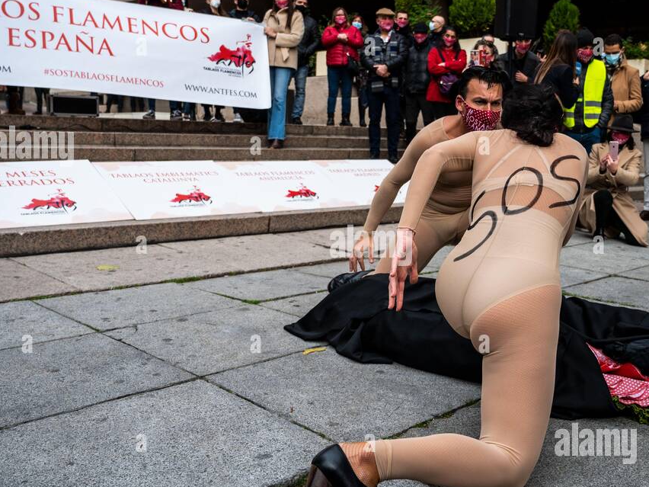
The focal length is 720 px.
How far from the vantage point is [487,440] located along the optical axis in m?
2.40

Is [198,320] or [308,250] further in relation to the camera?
[308,250]

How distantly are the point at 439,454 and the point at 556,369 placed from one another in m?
1.46

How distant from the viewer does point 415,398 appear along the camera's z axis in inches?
139

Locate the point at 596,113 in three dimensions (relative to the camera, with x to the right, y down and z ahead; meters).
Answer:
(3.50, -1.67, 9.16)

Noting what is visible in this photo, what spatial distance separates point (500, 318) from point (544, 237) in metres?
0.46

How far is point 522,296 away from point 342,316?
6.67 ft

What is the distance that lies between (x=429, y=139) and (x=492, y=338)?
84.7 inches

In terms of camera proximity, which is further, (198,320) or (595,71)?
(595,71)

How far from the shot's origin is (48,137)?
9.20m

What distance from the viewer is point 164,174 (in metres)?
8.56

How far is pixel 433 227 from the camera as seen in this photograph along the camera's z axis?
457cm

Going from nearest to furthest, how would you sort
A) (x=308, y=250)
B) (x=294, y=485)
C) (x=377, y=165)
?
(x=294, y=485) < (x=308, y=250) < (x=377, y=165)

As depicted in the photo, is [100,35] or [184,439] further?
[100,35]

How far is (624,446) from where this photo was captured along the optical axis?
300cm

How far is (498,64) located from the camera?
8187mm

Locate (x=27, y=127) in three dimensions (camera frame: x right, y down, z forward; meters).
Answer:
(-3.82, -1.48, 9.67)

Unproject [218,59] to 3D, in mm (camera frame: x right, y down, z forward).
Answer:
(-1511, -2643, 10703)

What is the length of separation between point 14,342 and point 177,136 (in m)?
6.91

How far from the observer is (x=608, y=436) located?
10.1 feet

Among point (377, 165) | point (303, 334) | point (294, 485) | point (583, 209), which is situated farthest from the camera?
point (377, 165)

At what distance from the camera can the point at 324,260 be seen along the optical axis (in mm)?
7180

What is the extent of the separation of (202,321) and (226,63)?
6.77 metres
